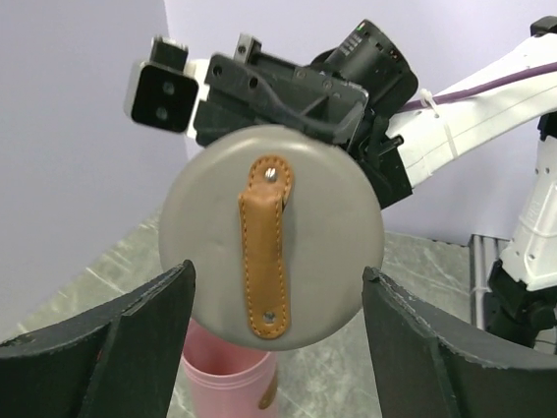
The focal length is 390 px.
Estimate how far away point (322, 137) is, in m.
0.17
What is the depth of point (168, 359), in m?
0.12
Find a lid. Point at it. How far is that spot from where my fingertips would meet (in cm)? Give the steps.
Where the fingertips would meet: at (277, 274), depth ≈ 14.9 cm
Lid: at (272, 211), depth ≈ 15.5 cm
Ahead = object depth - fingertip depth = 15.5 - 14.9 = 0.6 cm
Right of the fingertips ≈ -0.2 cm
Down from the fingertips ≈ -2.4 cm
Total distance = √(ahead² + right² + down²) = √(0.6² + (-0.2)² + (-2.4)²) = 2.5 cm
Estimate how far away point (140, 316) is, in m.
0.10
